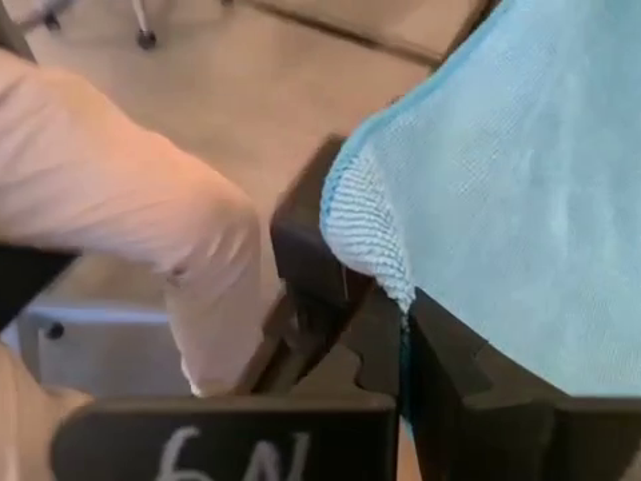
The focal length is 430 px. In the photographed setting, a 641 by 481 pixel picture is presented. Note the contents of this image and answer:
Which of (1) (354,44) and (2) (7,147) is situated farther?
(1) (354,44)

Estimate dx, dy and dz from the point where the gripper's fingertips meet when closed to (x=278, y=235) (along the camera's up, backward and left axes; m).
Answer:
(0.020, -0.031, 0.034)

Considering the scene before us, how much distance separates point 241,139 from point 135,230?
82.7 centimetres

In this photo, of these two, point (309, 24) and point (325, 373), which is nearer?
point (325, 373)

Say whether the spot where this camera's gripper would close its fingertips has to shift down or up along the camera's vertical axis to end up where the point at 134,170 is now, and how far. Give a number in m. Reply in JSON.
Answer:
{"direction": "up", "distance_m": 0.097}

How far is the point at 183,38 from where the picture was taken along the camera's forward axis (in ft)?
5.169

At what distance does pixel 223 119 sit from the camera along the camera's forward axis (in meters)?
1.337

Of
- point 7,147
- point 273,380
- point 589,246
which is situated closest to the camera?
point 273,380

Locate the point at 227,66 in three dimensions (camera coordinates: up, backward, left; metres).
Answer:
(0.584, -1.479, 0.307)

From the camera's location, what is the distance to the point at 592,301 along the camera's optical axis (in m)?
0.180

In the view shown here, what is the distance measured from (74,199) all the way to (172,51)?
4.018 feet

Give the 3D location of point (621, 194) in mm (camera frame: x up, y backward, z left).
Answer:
(23, -204, -153)

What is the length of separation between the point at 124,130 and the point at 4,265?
0.695 feet

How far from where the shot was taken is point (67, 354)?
0.927 metres

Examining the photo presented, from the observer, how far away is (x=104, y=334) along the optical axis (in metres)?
0.940

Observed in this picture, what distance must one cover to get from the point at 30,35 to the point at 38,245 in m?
1.482

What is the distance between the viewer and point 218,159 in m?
1.254

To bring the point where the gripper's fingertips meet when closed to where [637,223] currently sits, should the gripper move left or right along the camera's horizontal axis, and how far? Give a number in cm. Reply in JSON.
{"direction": "right", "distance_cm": 13.5}

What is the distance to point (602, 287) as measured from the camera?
183 mm

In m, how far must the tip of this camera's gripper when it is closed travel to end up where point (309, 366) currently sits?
0.071

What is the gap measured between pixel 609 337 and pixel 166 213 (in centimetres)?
45.6

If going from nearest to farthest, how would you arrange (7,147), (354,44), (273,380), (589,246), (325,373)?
(325,373) → (273,380) → (589,246) → (7,147) → (354,44)

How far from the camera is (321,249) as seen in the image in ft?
0.442

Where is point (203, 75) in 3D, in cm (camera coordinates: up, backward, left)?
(54.1, -145.7, 37.9)

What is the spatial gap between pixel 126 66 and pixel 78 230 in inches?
47.20

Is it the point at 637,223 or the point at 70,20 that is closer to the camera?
the point at 637,223

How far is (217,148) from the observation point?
127.2cm
